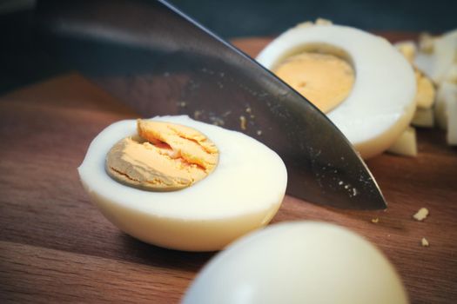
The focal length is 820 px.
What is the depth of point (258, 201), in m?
0.196
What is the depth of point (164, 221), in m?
0.193
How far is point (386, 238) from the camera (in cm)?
21.9
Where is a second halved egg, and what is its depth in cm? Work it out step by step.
Location: (358, 96)
Endpoints: (283, 34), (408, 124)
Size in pixels = √((408 - 283)² + (124 - 34)²) = 154 px
Physical size ≈ 4.8 cm
Depth = focal length · physical size / size in pixels = 820 · 4.8 / 154 = 25.6 cm
